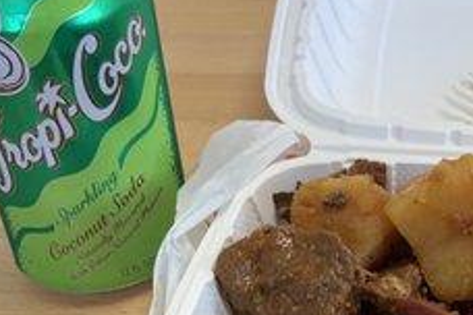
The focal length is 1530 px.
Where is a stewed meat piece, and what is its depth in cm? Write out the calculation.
Position in the image: (289, 287)
Edges: (216, 272), (357, 299)
Apparent size = √((357 - 216)² + (299 - 272)²) = 144 px
True size ≈ 4.3 cm
Depth = focal length × true size / apparent size = 1530 × 4.3 / 144 = 45.7 cm
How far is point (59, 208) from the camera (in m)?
0.474
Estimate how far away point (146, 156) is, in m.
0.483
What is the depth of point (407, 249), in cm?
48.3
